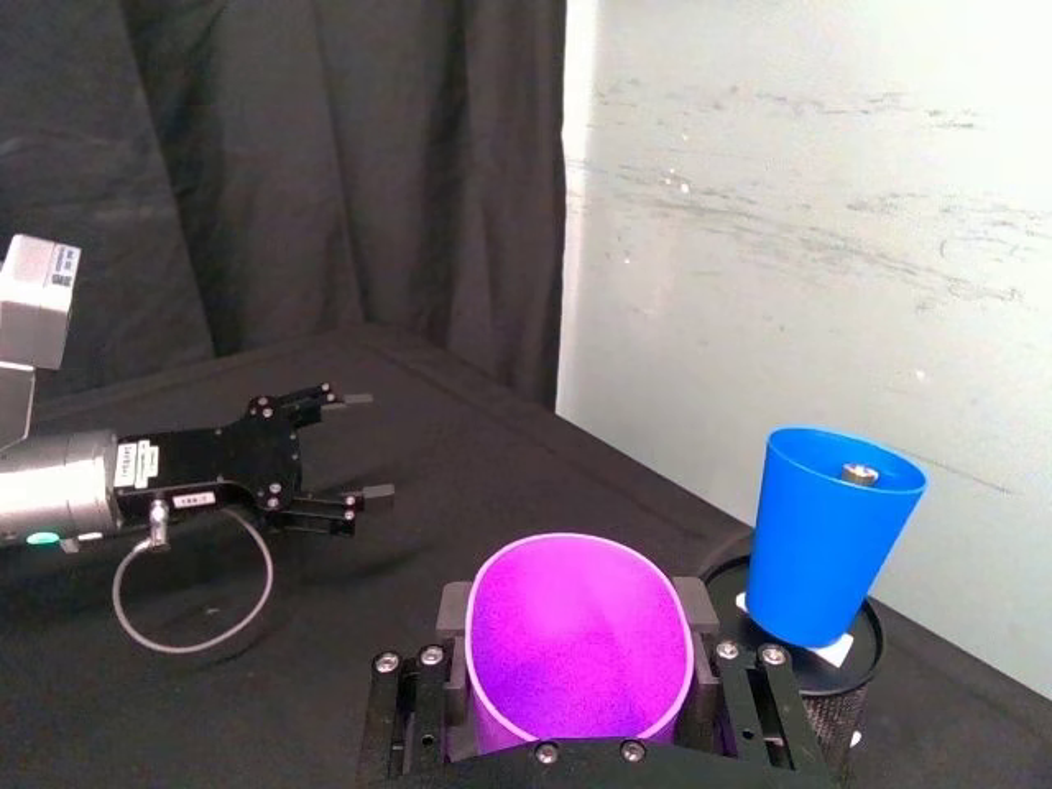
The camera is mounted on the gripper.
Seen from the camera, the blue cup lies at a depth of 10.0 inches.
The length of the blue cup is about 3.7 inches.
